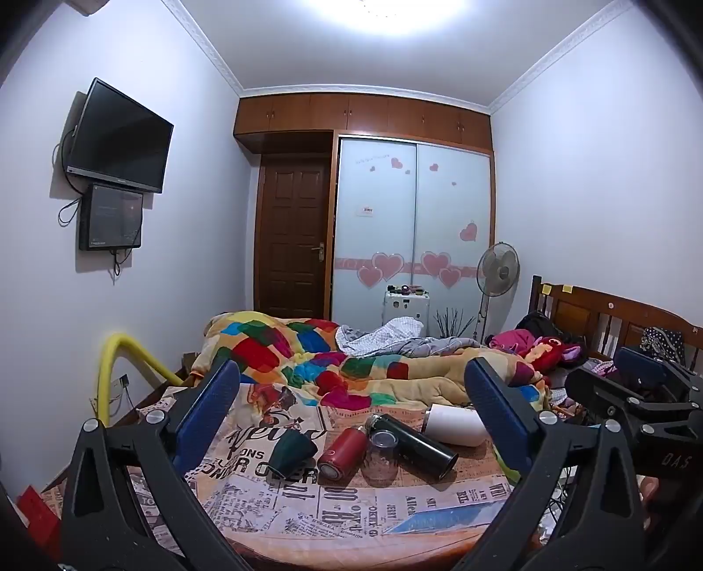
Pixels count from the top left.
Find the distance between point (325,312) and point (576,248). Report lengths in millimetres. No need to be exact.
Around 2044 mm.
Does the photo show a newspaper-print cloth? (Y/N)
Y.
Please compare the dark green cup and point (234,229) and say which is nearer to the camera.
Should be the dark green cup.
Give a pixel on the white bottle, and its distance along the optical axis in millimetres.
(455,424), 470 mm
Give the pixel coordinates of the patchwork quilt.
(330,356)
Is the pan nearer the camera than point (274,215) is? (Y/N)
The camera can't see the pan from here.
